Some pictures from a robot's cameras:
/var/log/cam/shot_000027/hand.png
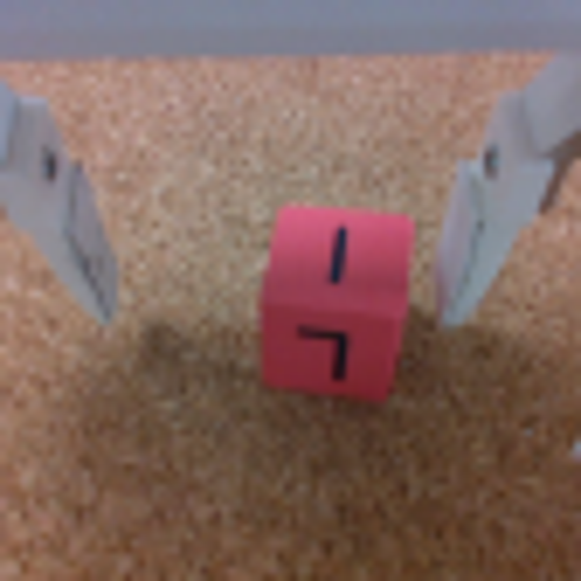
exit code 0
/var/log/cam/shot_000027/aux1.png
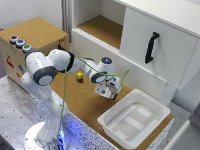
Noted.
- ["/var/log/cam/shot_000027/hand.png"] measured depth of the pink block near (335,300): 6.5 inches
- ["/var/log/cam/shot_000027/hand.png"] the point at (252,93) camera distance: 11.2 inches
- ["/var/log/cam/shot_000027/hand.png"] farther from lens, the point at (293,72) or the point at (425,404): The point at (293,72)
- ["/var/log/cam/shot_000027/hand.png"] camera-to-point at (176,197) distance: 9.6 inches
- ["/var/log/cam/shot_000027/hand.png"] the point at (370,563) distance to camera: 6.4 inches
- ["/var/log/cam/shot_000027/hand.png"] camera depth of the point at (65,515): 6.7 inches
